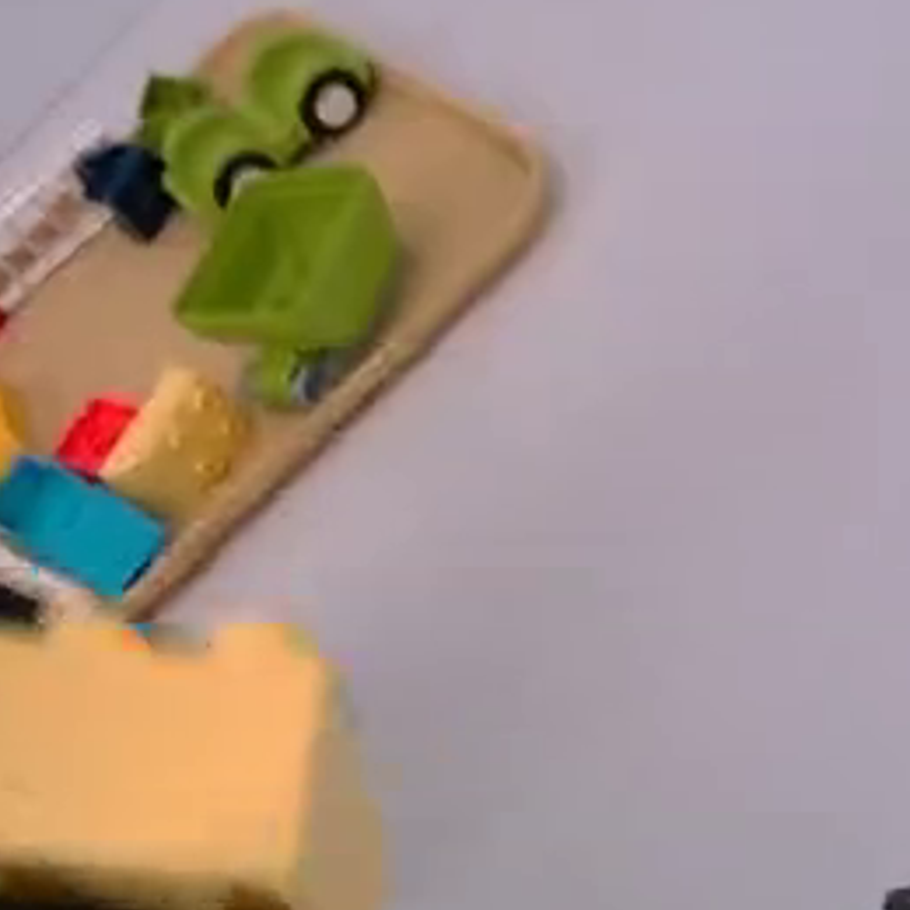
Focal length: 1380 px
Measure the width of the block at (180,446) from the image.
~3.7 centimetres.

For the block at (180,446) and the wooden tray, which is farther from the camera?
The wooden tray.

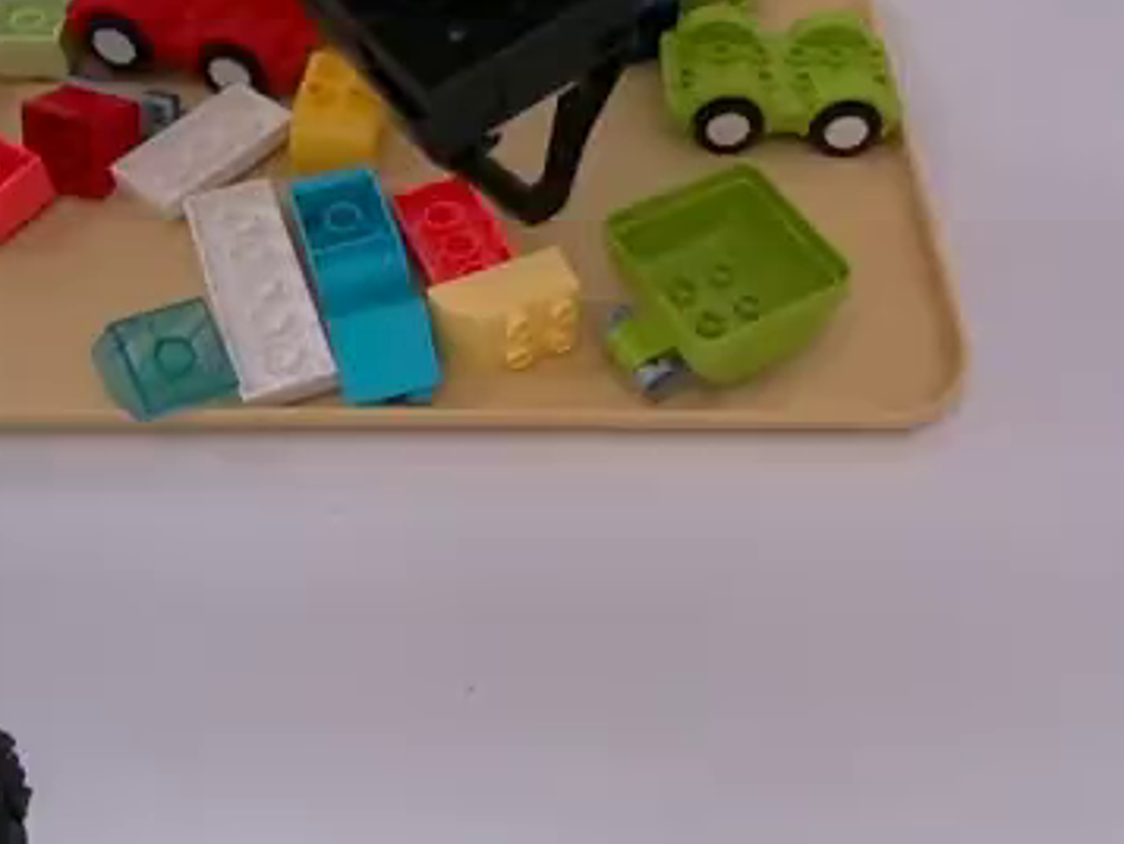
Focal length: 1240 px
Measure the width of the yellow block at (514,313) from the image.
~4.7 centimetres.

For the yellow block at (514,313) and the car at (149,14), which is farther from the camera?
The car.

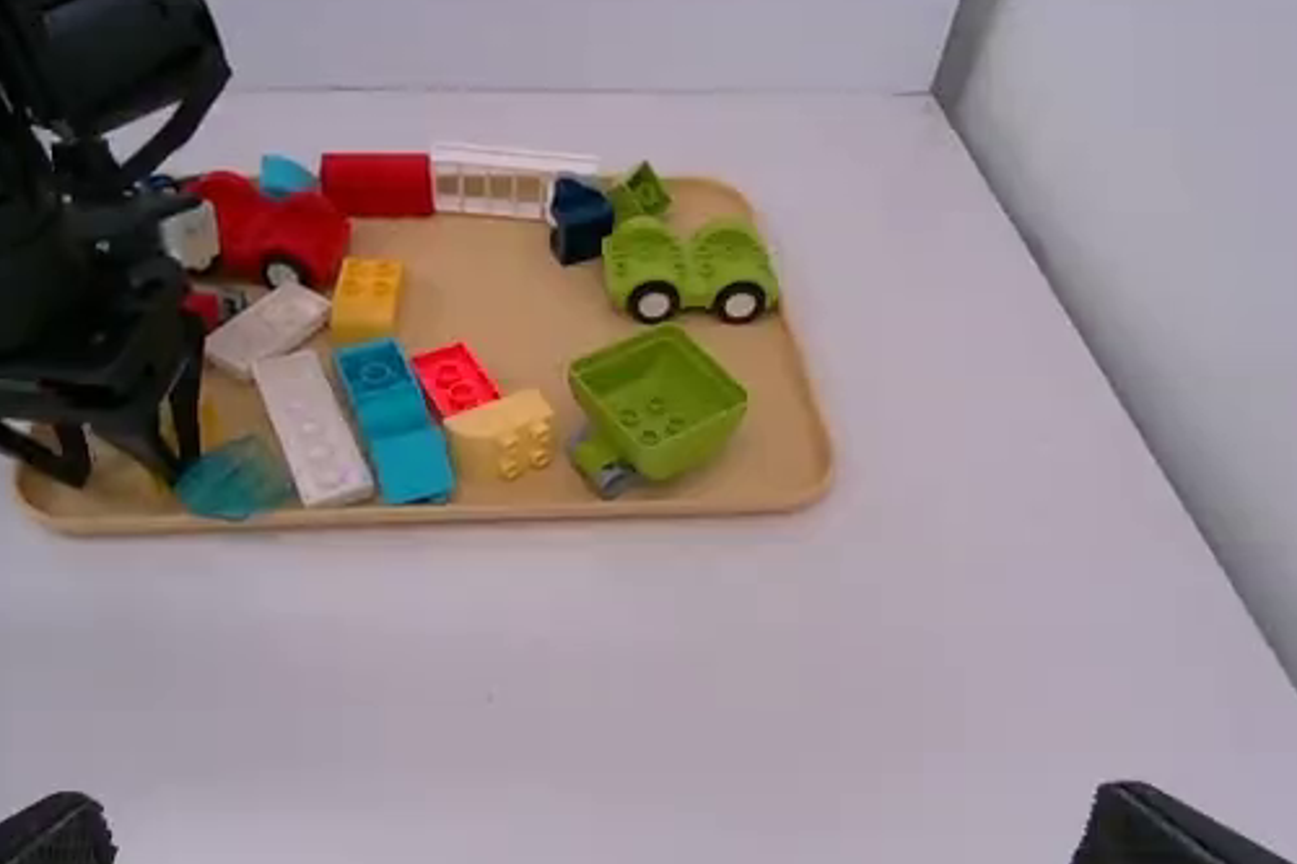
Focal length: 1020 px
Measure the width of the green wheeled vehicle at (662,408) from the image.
~8.0 centimetres.

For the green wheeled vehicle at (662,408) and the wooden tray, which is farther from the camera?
The wooden tray.

